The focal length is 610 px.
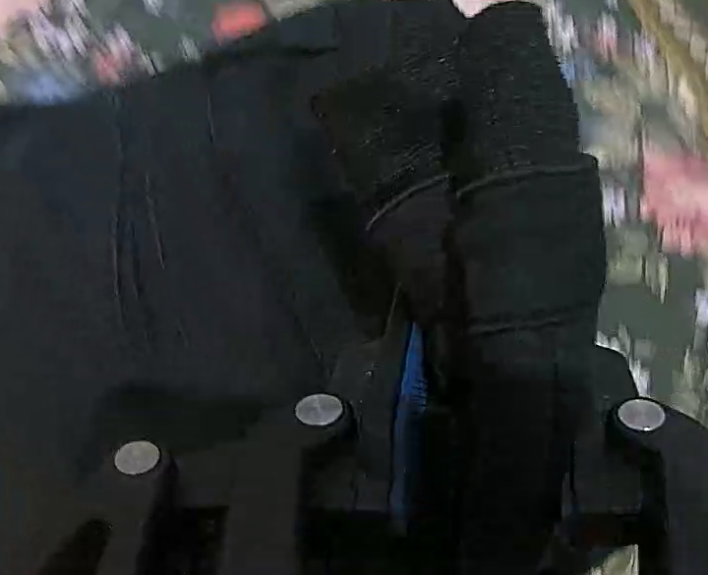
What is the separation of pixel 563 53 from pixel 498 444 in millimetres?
272

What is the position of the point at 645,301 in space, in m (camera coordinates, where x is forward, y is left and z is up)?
(0.241, -0.124, -0.010)

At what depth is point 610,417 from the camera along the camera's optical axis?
0.079m

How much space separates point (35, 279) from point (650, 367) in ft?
0.727

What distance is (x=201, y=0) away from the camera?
0.272 m

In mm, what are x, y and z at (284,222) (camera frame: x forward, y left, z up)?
(177, 20, 18)

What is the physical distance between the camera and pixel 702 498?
61mm

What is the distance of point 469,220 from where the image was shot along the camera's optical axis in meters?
0.084

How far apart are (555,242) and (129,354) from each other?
11.6 cm

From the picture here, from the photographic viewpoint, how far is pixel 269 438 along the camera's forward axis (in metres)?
0.081

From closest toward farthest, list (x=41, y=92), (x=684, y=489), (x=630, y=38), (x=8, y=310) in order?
(x=684, y=489), (x=8, y=310), (x=41, y=92), (x=630, y=38)

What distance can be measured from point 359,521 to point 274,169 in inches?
5.27

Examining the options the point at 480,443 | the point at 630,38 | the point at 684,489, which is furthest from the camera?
the point at 630,38

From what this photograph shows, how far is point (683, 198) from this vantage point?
0.257 m

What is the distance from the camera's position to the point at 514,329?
8.2cm

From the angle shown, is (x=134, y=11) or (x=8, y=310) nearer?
(x=8, y=310)

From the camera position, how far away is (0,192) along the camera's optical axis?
16.7 centimetres

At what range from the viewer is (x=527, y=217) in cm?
8.2

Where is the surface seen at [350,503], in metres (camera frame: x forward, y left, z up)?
(0.074, 0.001, -0.028)

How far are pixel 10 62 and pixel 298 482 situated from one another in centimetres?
25.9

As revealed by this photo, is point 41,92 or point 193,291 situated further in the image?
point 41,92

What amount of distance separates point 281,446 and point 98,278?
106 millimetres

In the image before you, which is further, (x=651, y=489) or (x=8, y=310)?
(x=8, y=310)
